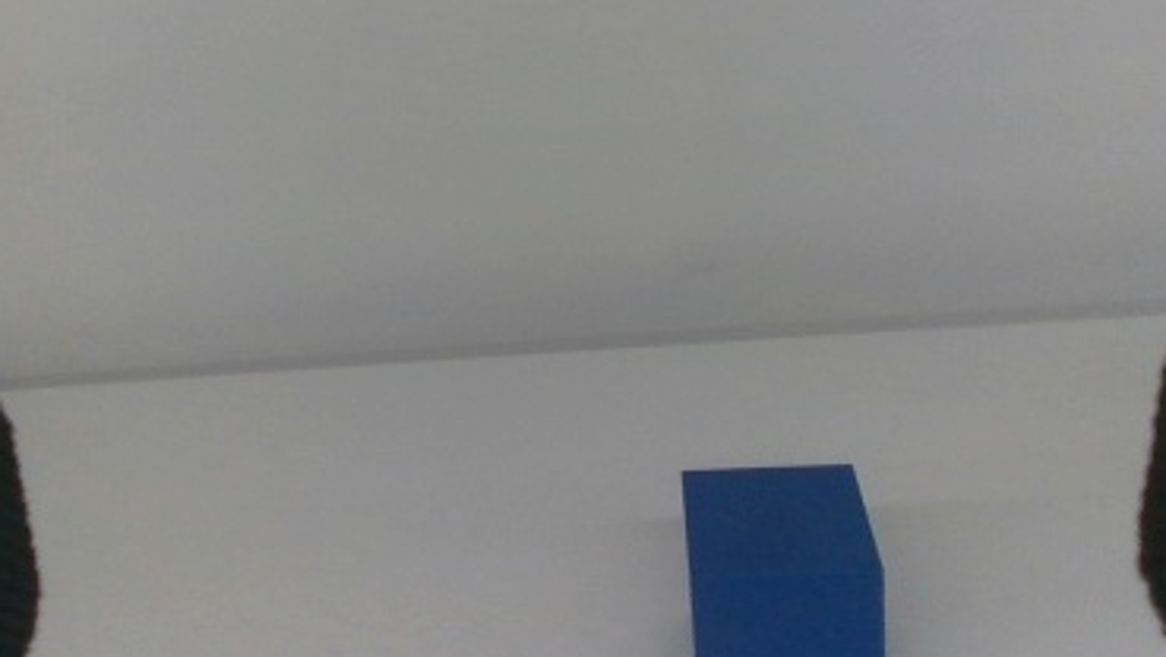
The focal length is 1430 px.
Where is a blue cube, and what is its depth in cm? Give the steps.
Position in the image: (782, 573)
Endpoints: (691, 587), (883, 579)
Size in pixels = sqrt((883 - 691)**2 + (587 - 579)**2) = 192 px
True size ~ 4.8 cm
Depth = focal length * true size / size in pixels = 1430 * 4.8 / 192 = 35.8 cm
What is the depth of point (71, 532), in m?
0.49
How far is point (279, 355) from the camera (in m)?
0.64
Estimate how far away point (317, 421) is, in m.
0.55
